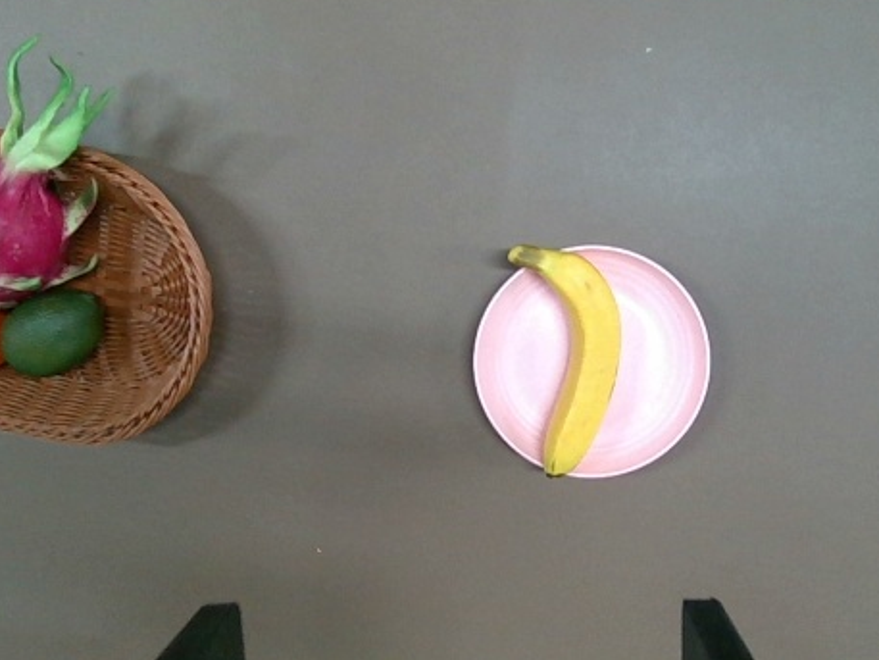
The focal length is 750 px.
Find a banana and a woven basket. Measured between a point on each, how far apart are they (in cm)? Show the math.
Banana: pixel (591, 306), depth ~ 59.1 cm
Woven basket: pixel (150, 281), depth ~ 63.1 cm
Difference across the image ~ 37.1 cm
Depth difference = 63.1 - 59.1 = 4.0 cm
Straight-line distance = sqrt(difference across the image**2 + depth difference**2) = sqrt(37.1**2 + 4.0**2) = 37.3 cm
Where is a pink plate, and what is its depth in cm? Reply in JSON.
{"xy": [522, 331], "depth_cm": 62.8}
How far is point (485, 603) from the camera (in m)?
0.682
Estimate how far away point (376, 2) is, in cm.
60.6
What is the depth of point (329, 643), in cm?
69.8
